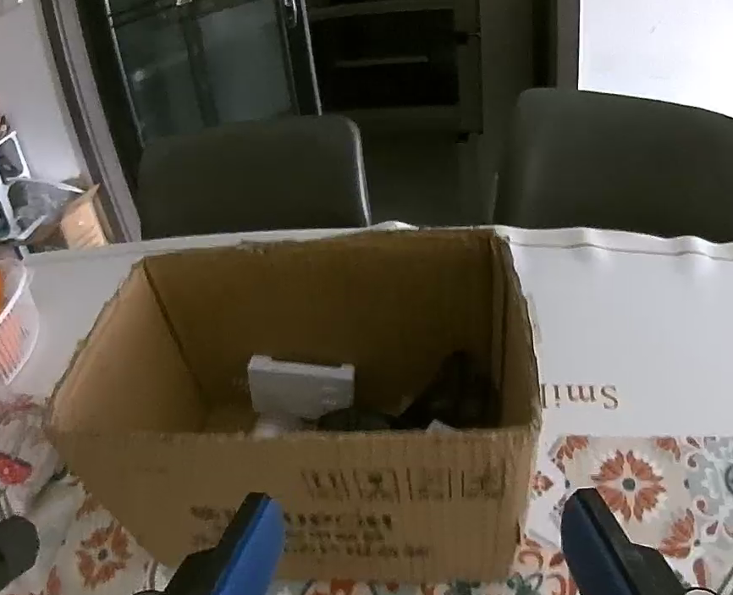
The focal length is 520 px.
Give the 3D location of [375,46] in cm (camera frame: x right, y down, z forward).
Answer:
(2.2, -155.9, 296.6)

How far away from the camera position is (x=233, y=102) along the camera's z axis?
153.8 cm

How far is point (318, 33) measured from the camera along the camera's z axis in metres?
2.980

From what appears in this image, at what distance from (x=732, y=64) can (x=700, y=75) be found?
104 mm

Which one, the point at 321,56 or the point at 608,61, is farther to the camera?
the point at 321,56

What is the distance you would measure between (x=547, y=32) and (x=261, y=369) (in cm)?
132.7

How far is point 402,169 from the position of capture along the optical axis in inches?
98.03

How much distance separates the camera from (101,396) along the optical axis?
267 mm

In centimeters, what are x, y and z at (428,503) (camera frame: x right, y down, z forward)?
(2.5, 8.6, 20.6)

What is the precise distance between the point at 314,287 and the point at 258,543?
9.31 inches

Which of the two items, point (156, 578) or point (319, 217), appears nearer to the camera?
point (156, 578)

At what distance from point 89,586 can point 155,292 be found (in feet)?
0.709

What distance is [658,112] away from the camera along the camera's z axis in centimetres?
63.5

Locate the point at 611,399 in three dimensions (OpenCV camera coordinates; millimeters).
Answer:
(188, 75, 365)

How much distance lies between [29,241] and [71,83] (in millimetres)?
564

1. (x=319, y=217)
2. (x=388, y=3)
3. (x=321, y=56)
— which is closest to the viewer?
(x=319, y=217)

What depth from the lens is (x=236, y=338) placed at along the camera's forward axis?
357 mm

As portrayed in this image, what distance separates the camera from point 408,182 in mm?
2354

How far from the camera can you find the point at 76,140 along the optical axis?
1572mm

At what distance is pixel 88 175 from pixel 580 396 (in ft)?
5.944

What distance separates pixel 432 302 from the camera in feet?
1.054

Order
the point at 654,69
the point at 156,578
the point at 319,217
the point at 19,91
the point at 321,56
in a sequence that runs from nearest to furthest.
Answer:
the point at 156,578 < the point at 319,217 < the point at 654,69 < the point at 19,91 < the point at 321,56
